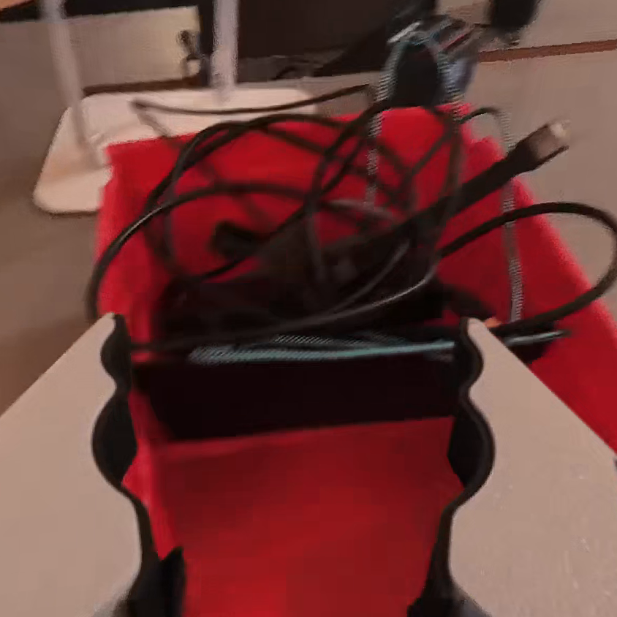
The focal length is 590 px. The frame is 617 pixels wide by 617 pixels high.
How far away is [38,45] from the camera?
2.135 feet

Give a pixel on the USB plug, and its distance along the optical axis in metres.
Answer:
[544, 141], 0.306 metres

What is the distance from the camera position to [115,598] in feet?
0.212

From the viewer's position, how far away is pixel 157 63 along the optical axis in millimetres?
623

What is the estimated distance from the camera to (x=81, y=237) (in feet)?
1.458

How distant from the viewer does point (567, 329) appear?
26.7 centimetres

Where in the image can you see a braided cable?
(320, 346)

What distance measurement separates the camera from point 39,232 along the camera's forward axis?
1.478ft

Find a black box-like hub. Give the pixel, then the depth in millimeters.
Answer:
(290, 395), 288 millimeters

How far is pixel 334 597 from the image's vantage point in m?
0.264

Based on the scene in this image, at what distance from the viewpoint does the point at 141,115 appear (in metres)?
0.536
